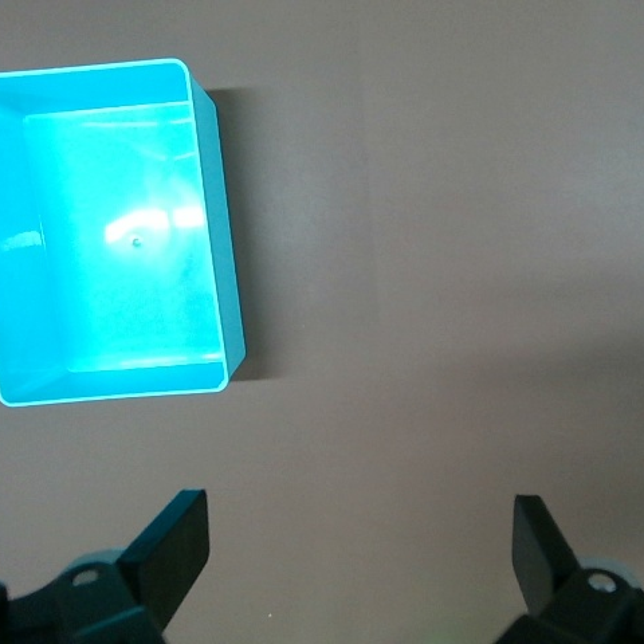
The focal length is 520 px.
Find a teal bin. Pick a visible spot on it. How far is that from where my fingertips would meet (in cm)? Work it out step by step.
Where the fingertips would meet: pixel (362, 524), depth ≈ 16.4 cm
Teal bin: pixel (97, 220), depth ≈ 59.9 cm
Ahead = object depth − fingertip depth = 59.9 − 16.4 = 43.5 cm
Right of the fingertips ≈ -33.5 cm
Down from the fingertips ≈ -18.7 cm
Total distance = √(ahead² + right² + down²) = √(43.5² + (-33.5)² + (-18.7)²) = 58.0 cm
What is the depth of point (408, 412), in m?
0.635
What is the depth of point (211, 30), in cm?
56.7
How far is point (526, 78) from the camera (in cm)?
57.6
